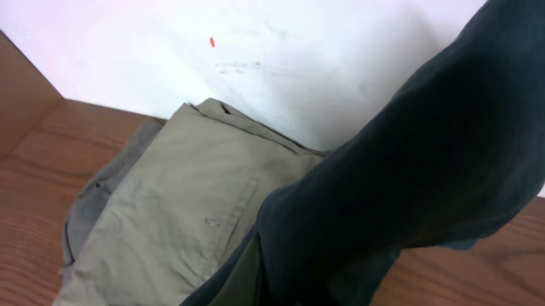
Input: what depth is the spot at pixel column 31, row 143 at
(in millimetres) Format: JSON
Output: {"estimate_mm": 463}
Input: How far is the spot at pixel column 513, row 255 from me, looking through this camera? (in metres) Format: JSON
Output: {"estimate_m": 0.326}
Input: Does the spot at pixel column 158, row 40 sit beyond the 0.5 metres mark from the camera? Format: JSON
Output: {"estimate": false}
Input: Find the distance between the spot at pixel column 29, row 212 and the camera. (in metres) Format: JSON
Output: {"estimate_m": 0.388}
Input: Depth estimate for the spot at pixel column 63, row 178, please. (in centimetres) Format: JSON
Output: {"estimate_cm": 42.0}
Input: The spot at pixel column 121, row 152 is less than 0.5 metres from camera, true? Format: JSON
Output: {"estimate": true}
